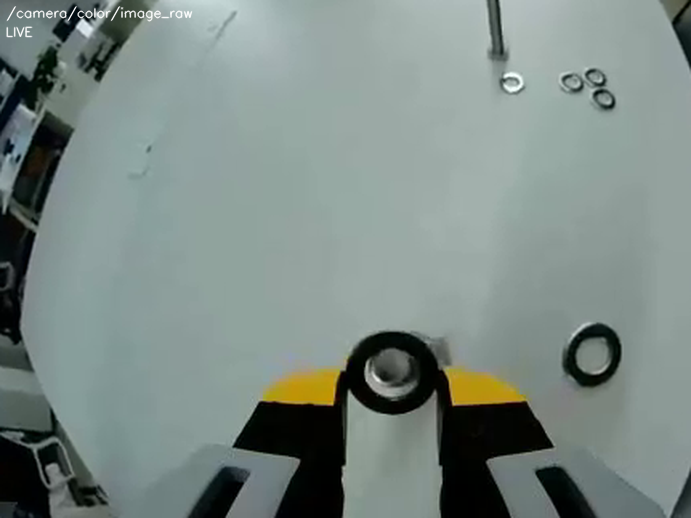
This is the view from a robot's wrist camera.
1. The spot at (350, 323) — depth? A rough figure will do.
about 214 mm
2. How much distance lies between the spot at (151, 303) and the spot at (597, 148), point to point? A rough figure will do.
about 405 mm
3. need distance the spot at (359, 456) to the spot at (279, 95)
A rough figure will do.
about 309 mm
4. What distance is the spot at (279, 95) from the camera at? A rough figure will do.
about 296 mm
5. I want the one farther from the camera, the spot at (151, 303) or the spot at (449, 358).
the spot at (151, 303)
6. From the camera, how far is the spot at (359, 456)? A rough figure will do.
about 191 mm
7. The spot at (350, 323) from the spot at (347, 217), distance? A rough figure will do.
about 72 mm
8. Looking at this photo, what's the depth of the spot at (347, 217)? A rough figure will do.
about 233 mm
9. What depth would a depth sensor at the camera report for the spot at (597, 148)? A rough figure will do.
about 167 mm
